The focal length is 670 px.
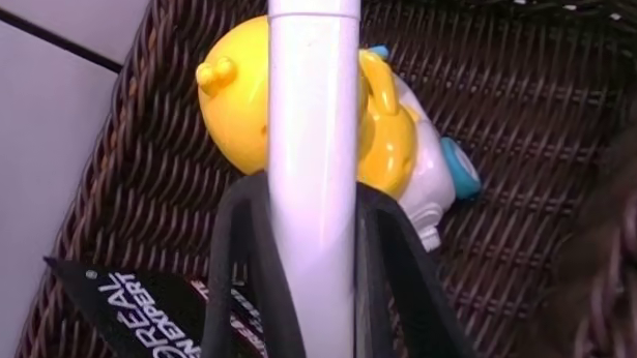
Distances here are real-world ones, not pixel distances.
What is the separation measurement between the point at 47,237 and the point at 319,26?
0.181 m

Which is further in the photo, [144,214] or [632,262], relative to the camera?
[144,214]

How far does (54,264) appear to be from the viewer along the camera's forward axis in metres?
0.203

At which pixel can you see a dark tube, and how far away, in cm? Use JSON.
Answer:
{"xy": [141, 327], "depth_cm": 19.3}

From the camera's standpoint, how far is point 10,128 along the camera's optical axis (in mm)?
246

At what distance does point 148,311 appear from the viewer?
202mm

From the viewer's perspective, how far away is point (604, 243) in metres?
0.178

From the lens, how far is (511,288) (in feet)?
0.885

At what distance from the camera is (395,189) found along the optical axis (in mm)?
244

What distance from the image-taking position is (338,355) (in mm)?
147

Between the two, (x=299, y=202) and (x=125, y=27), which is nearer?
(x=299, y=202)

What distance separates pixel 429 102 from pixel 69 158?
158 millimetres

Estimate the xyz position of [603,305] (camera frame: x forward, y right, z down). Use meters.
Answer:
(0.167, 0.069, 0.031)

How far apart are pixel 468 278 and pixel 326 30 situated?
0.543 ft

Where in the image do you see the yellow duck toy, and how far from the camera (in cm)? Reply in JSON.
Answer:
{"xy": [234, 93], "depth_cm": 19.8}

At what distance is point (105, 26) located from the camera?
0.865 ft

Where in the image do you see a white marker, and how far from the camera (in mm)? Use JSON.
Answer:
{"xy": [311, 103], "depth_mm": 144}

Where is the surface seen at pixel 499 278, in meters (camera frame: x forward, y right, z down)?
(0.273, 0.072, 0.041)

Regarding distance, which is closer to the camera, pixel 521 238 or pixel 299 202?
pixel 299 202

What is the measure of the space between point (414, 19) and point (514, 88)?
0.197 ft
